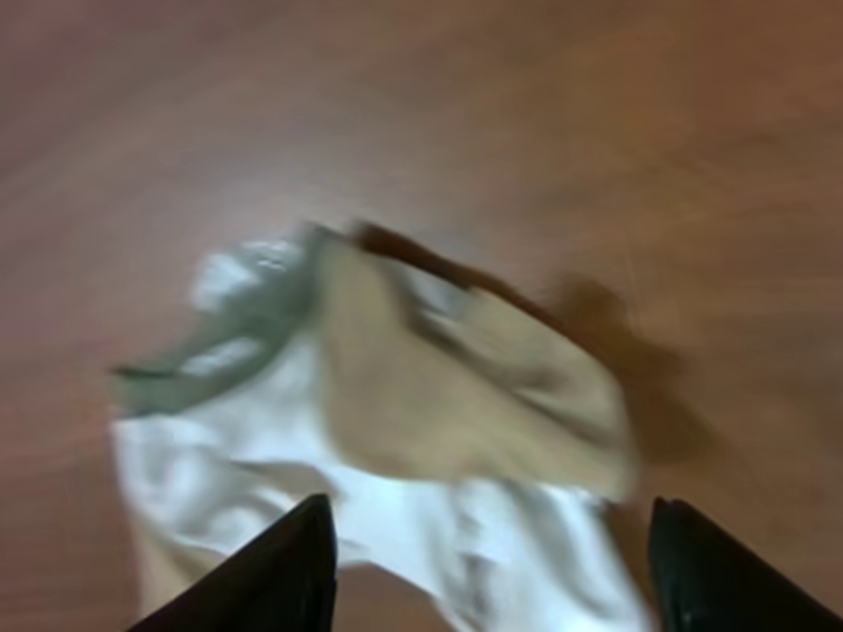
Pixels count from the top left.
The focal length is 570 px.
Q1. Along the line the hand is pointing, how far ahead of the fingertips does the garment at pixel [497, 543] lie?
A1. 68 millimeters

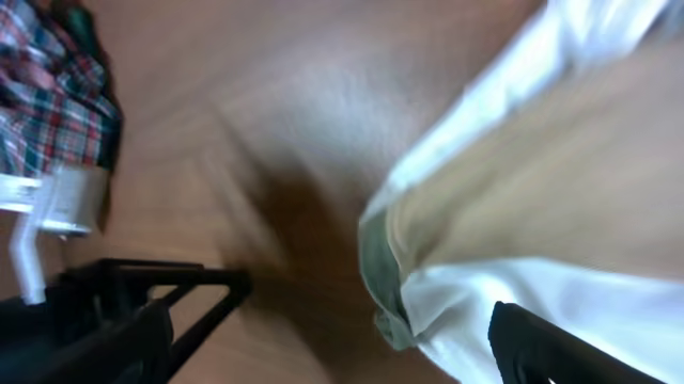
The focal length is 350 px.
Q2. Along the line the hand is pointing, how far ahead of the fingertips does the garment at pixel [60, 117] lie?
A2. 310 millimeters

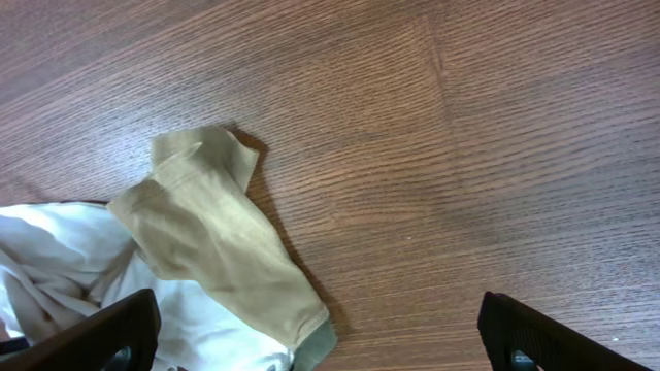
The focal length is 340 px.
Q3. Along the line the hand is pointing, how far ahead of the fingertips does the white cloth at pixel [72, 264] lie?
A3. 117 millimeters

